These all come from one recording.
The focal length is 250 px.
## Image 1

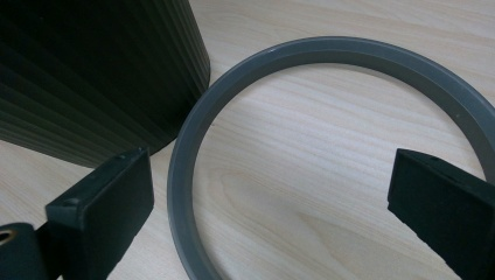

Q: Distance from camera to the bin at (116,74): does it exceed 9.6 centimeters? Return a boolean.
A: True
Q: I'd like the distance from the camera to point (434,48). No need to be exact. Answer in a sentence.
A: Point (434,48) has a depth from the camera of 24 centimeters.
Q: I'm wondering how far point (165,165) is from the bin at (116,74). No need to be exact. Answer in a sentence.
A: Point (165,165) lies at a distance from the bin at (116,74) of about 10 centimeters.
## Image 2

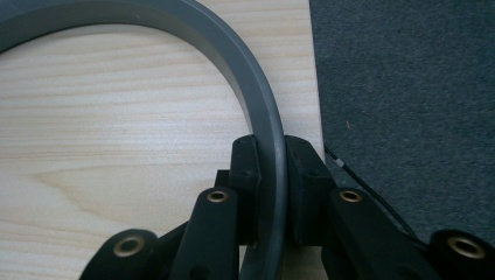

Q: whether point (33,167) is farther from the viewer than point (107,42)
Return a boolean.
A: False
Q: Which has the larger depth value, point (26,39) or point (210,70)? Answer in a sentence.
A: Between point (210,70) and point (26,39), the one that lies farther from the camera is point (26,39).
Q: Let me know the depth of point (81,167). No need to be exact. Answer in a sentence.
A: The distance from the camera to point (81,167) is 13 centimeters.
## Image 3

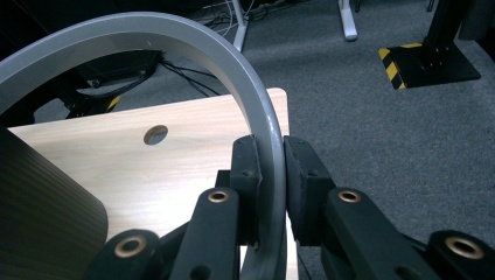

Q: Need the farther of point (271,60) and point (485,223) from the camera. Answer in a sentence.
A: Comparing how far point (271,60) and point (485,223) are from the camera, the farther is point (271,60).
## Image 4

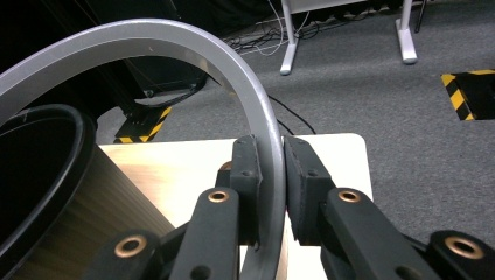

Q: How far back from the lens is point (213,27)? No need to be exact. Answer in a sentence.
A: In camera coordinates, point (213,27) has a depth of 217 centimeters.
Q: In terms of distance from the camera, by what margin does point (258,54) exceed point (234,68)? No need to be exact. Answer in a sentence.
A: The depth gap between point (234,68) and the farther point (258,54) is 191 centimeters.
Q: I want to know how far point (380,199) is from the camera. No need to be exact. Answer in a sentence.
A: Point (380,199) has a depth from the camera of 101 centimeters.
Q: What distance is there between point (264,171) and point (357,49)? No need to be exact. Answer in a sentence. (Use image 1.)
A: Point (357,49) lies at a distance from point (264,171) of about 14 centimeters.
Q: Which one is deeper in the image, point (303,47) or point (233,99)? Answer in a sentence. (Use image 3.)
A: From the camera's viewpoint, the farther of point (233,99) and point (303,47) is point (303,47).
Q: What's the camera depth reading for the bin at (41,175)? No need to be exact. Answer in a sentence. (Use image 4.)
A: The range from the camera to the bin at (41,175) is 34 centimeters.
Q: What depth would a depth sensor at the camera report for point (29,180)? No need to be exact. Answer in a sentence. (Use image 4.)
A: The distance from the camera to point (29,180) is 34 centimeters.
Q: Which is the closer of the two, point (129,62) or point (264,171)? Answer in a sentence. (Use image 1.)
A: Comparing point (129,62) with point (264,171), the nearer to the camera is point (129,62).
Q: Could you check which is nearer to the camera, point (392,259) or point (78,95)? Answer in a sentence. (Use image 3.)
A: Measured from the camera, the closer of point (392,259) and point (78,95) is point (392,259).
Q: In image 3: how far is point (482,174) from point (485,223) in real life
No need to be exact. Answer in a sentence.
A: Between point (485,223) and point (482,174), the distance is 19 centimeters.
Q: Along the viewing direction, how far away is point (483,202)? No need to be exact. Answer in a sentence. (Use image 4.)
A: The distance between the lens and point (483,202) is 91 centimeters.
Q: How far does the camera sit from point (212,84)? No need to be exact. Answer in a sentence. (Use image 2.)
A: The camera is separated from point (212,84) by 14 centimeters.
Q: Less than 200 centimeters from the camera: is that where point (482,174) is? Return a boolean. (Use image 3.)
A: True
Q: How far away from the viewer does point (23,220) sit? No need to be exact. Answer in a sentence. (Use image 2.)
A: The z-distance from the camera to point (23,220) is 12 centimeters.
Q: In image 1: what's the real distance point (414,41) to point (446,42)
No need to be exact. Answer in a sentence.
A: From point (414,41) to point (446,42) it is 3 centimeters.
